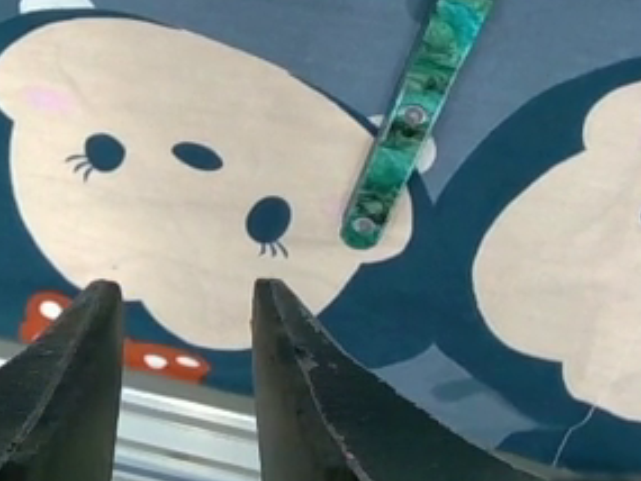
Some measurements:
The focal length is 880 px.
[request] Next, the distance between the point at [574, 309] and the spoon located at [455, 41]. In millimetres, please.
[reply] Roughly 106 millimetres.
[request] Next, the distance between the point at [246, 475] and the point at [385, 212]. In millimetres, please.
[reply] Roughly 187 millimetres.
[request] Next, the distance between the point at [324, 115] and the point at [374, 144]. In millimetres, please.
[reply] Roughly 16 millimetres.
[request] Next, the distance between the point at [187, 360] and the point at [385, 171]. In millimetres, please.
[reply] Roughly 131 millimetres.
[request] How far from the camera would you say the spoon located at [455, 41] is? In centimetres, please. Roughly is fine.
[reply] The camera is 22 centimetres from the spoon located at [455, 41].
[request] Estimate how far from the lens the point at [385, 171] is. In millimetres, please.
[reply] Roughly 255 millimetres.
